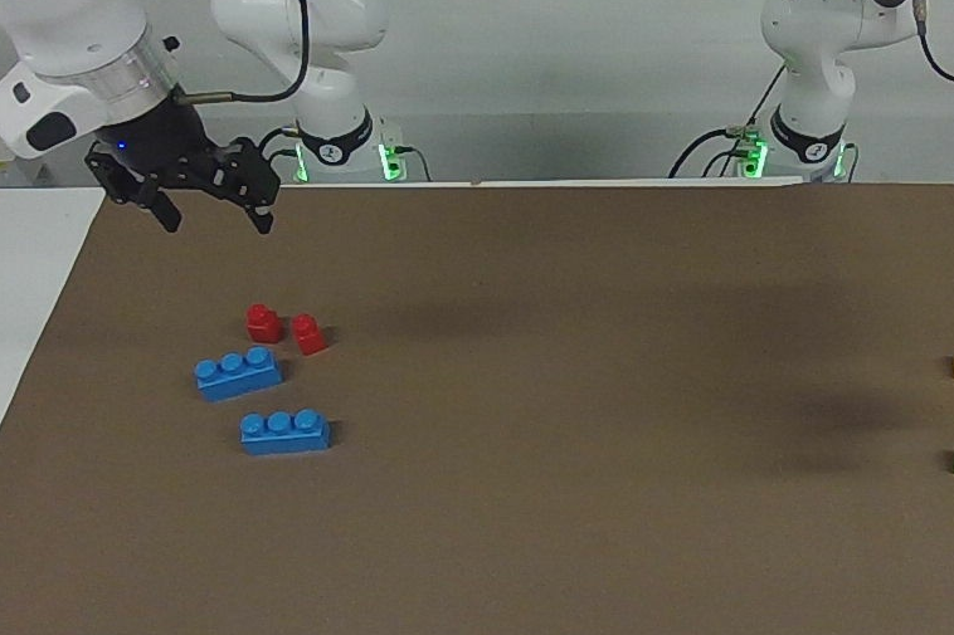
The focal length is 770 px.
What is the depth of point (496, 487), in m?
0.94
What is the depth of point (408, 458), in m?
0.96
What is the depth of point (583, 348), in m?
1.06
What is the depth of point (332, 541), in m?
0.90
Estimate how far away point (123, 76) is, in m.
0.54
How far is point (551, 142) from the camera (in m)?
1.98
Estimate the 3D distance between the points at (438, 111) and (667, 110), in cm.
56.4
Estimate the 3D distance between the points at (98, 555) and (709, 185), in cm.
97.8
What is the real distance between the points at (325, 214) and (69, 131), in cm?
65.6
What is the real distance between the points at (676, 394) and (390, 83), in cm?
118.9
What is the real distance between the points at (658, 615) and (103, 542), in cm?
64.2
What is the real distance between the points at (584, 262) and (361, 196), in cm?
37.4
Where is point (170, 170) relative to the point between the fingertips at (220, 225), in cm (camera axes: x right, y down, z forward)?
-0.5, -3.5, -8.1
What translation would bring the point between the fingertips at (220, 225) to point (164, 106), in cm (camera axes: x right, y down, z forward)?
2.3, -7.1, -14.2
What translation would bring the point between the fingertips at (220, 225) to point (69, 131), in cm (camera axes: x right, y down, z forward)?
-2.4, -4.2, -18.1
